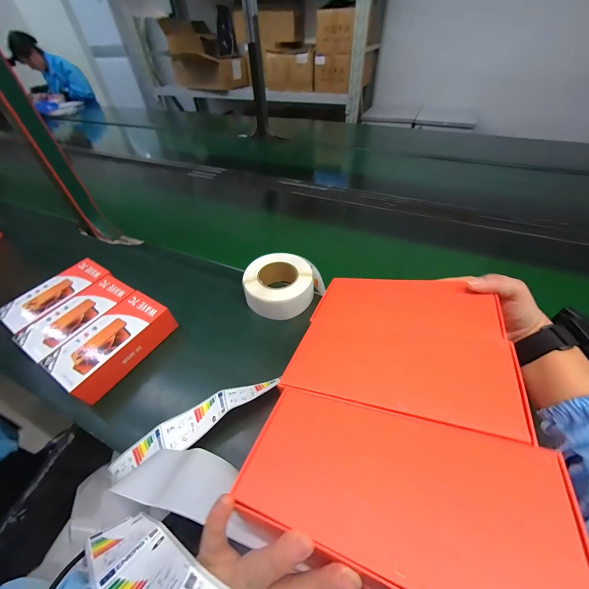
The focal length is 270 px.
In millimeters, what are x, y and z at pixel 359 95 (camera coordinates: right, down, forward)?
(445, -1361, 1815)

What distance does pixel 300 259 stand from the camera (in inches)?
21.93

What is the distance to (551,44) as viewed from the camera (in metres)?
1.775

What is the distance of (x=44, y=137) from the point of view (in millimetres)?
594

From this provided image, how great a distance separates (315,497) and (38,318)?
56.4cm

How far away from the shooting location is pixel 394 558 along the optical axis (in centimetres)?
16.3

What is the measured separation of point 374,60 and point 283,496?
2.792 metres

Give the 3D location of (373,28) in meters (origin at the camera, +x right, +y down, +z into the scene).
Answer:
(0.580, -1.943, 1.946)

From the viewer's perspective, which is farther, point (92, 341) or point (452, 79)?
point (452, 79)

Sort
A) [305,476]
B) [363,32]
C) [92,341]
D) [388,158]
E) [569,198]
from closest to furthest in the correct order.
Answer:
[305,476] → [92,341] → [569,198] → [363,32] → [388,158]

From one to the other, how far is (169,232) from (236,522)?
4.873 ft

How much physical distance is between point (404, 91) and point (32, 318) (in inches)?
109.32

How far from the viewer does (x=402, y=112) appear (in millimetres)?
2277

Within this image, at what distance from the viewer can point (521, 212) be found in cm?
148.4

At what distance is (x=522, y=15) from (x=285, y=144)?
67.68 inches

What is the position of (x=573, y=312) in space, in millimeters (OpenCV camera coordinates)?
(304, 20, 289)

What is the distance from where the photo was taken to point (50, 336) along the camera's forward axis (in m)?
0.451

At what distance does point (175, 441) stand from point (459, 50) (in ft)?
9.478

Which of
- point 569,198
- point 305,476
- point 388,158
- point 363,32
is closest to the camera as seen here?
point 305,476

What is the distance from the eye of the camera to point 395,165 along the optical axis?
1.972 m

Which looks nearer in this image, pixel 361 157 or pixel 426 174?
pixel 426 174

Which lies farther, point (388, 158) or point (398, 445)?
point (388, 158)

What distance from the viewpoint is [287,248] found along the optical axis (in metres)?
1.771
